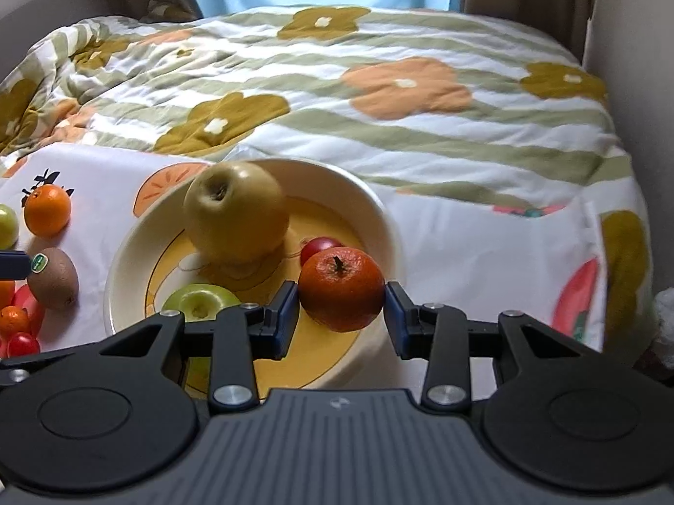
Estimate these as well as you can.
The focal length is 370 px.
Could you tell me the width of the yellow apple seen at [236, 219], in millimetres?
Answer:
about 69 millimetres
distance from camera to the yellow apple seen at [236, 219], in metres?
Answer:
about 0.213 metres
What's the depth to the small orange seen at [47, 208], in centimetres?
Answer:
about 27.3 centimetres
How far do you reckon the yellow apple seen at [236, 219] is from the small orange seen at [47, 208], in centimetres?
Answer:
about 23.3 centimetres
